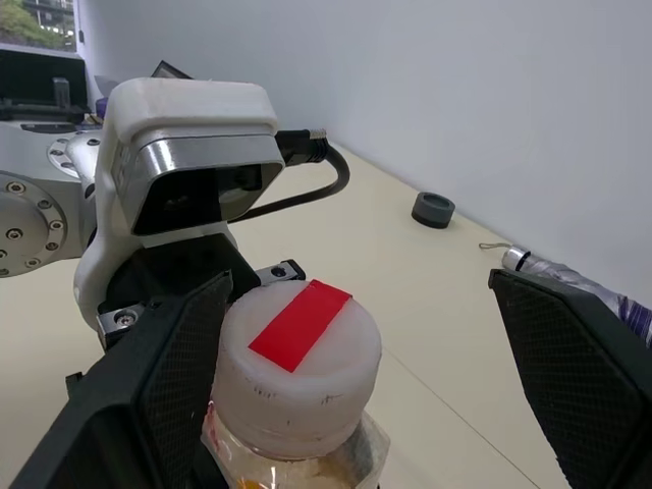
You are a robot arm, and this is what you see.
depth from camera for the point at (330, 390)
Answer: 0.090 m
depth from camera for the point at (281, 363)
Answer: 0.092 m
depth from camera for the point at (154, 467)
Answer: 0.062 m
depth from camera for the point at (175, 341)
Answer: 0.070 m
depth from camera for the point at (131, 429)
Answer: 0.058 m
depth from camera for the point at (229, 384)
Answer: 0.095 m
